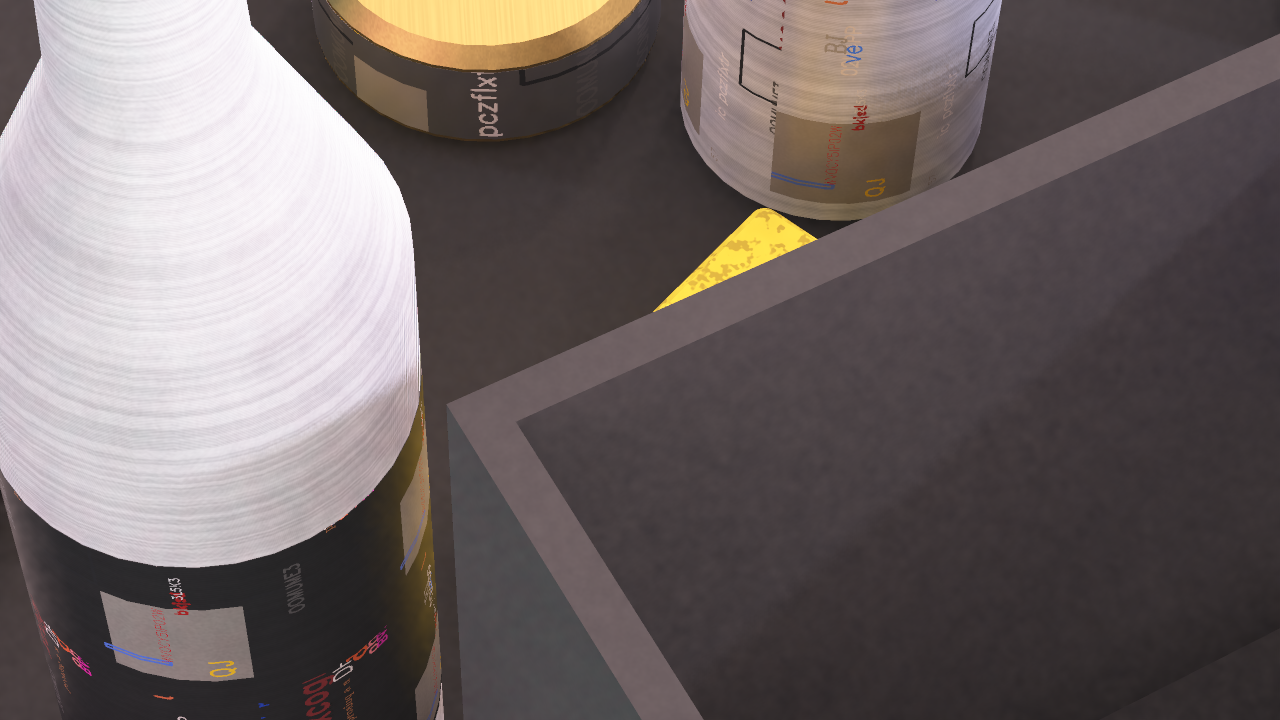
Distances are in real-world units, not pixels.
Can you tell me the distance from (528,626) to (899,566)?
0.377 ft

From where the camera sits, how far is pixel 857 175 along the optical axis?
2.506ft

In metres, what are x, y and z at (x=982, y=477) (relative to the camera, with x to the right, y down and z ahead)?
(0.060, 0.021, 0.587)

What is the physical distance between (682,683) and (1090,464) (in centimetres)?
8.5

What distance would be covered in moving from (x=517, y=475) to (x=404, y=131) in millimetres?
323

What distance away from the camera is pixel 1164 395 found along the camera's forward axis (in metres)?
0.599

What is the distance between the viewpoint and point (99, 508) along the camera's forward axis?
1.788ft

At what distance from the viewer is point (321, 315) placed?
1.724ft

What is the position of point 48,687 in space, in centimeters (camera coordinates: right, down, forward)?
(-12.7, 7.0, 71.2)

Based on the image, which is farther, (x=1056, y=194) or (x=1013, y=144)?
(x=1013, y=144)

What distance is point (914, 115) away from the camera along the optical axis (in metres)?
0.751

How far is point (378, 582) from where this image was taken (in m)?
0.590

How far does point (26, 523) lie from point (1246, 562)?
0.839 feet

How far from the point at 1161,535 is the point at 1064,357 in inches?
3.68

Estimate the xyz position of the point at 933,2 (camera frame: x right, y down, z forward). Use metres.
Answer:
(0.063, -0.077, 0.719)

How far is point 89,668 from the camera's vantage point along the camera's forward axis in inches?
23.63

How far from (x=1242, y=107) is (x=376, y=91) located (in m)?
0.304

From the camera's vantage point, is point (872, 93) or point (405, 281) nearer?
point (405, 281)

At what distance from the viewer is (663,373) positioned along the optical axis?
50.2 cm

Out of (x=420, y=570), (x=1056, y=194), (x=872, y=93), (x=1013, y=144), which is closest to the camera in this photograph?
(x=1056, y=194)

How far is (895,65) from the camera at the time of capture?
28.83 inches

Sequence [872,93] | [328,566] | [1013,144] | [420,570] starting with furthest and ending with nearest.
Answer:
1. [1013,144]
2. [872,93]
3. [420,570]
4. [328,566]
